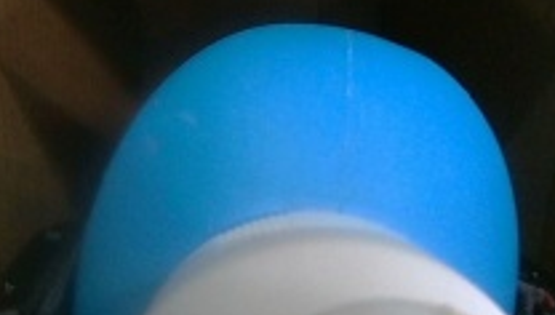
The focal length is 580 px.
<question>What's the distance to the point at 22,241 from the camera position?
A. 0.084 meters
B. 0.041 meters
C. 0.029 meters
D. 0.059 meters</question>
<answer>A</answer>
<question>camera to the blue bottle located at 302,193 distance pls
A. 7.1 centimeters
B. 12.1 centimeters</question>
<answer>A</answer>
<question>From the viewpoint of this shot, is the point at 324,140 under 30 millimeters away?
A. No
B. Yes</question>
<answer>A</answer>
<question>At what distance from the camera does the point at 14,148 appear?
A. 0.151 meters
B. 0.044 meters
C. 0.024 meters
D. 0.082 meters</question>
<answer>D</answer>
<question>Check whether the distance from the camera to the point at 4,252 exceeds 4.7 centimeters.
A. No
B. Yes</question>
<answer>B</answer>
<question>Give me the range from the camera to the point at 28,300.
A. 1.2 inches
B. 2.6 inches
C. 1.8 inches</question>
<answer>B</answer>
